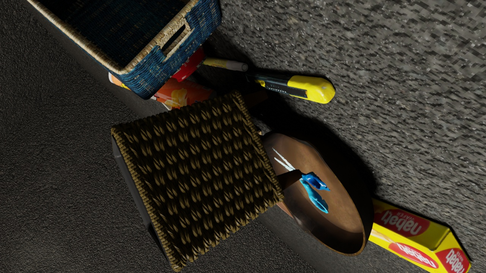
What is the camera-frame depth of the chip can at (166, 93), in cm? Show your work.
Edge pixels: (111, 82), (213, 91)
True span across the line of sight ~ 20.9 cm
Apparent span = sqrt((213 - 111)**2 + (91 - 82)**2) = 102 px
Focal length ~ 350 px
Distance = focal length * true span / apparent span = 350 * 20.9 / 102 = 71.7 cm
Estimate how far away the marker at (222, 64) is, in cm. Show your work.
Edge pixels: (203, 60), (248, 68)
True span across the line of sight ~ 6.9 cm
Apparent span = sqrt((248 - 203)**2 + (68 - 60)**2) = 46 px
Distance = focal length * true span / apparent span = 350 * 6.9 / 46 = 52.5 cm
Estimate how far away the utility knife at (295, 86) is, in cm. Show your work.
Edge pixels: (246, 73), (334, 95)
True span across the line of sight ~ 11.4 cm
Apparent span = sqrt((334 - 246)**2 + (95 - 73)**2) = 91 px
Distance = focal length * true span / apparent span = 350 * 11.4 / 91 = 43.8 cm
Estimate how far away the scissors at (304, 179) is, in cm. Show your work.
Edge pixels: (272, 147), (328, 212)
True span across the line of sight ~ 12.5 cm
Apparent span = sqrt((328 - 272)**2 + (212 - 147)**2) = 86 px
Distance = focal length * true span / apparent span = 350 * 12.5 / 86 = 50.9 cm
